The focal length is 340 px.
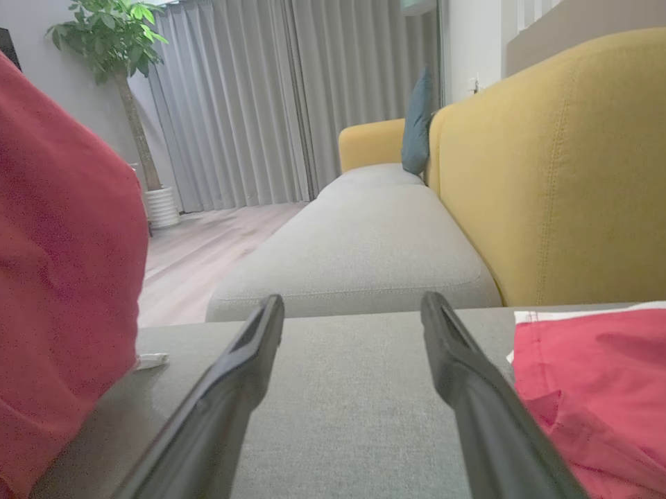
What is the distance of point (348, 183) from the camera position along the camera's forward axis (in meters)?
1.817

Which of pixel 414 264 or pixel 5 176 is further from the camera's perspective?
pixel 414 264

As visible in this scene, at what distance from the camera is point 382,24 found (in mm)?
3316

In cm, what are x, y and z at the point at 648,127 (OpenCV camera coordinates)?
(38.2, -15.0, 39.7)

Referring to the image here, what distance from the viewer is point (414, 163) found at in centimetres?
181.1

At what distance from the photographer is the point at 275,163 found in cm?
383.7

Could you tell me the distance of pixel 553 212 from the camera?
0.460 m

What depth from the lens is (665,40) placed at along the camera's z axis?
15.58 inches

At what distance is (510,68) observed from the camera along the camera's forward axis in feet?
4.899

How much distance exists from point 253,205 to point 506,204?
12.040 ft

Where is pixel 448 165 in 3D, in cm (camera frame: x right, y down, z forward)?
(40.5, -29.4, 120.6)

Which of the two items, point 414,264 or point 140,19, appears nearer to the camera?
point 414,264

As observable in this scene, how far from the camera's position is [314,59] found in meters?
3.502

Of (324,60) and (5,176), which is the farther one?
(324,60)

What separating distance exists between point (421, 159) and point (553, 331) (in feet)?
5.267

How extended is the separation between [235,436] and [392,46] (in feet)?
12.695

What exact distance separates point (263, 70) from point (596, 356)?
13.002 ft

